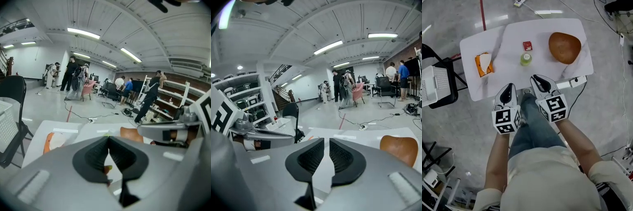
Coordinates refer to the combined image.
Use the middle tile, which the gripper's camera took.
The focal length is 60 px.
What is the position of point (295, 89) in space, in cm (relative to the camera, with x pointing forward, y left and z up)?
(599.4, 213.0, 157.8)

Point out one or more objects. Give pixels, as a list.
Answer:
- bowl (399, 149)

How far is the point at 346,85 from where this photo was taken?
6.184 ft

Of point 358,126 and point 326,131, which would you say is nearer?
point 326,131

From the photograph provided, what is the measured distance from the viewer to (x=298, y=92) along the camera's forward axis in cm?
588.0

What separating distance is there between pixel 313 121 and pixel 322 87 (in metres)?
2.43

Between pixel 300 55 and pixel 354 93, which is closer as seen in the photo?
pixel 354 93

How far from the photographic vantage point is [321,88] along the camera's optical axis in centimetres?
379.6

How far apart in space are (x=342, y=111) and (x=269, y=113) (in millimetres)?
2489

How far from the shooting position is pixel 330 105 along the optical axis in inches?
119.93

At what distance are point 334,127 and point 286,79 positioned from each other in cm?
597.4

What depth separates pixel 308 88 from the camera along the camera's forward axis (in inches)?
206.50

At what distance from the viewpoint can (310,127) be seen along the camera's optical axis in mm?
1632

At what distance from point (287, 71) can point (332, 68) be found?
374.7cm

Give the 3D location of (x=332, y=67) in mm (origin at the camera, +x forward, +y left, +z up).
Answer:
(4897, -1261, 3335)

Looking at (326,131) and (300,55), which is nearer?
(326,131)

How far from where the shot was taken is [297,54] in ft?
8.32

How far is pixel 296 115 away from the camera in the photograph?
719mm
